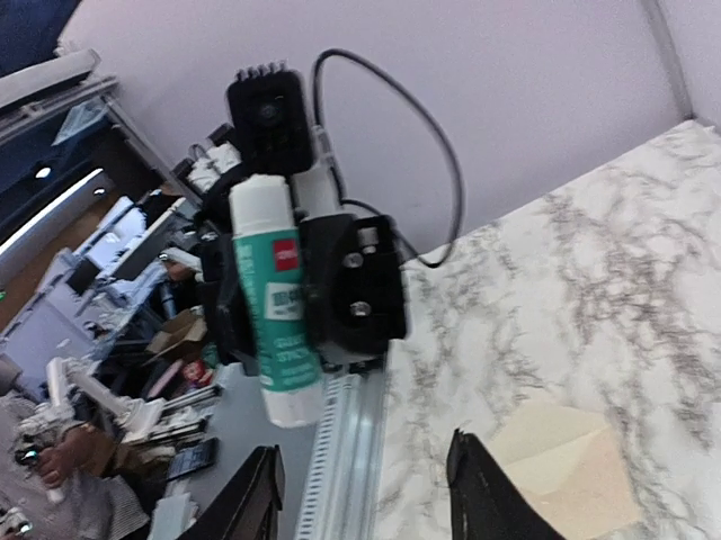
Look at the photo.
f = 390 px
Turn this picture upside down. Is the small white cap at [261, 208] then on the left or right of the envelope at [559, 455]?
right

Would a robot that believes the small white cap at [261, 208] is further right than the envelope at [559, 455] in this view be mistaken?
yes

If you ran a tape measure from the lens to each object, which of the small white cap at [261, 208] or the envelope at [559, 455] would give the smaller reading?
the small white cap

